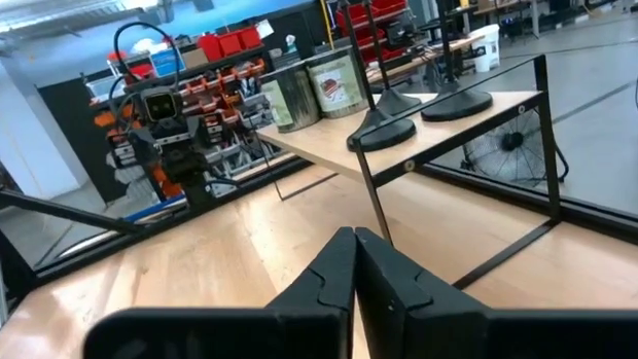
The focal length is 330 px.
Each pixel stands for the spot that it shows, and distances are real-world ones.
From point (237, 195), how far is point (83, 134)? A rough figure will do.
408cm
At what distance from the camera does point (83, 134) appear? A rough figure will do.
387cm
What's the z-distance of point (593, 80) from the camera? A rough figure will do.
325cm
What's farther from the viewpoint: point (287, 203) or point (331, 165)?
Point (287, 203)
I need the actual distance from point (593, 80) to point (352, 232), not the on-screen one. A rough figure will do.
425cm
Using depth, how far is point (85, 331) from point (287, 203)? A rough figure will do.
37cm
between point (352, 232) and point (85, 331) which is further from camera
Point (85, 331)
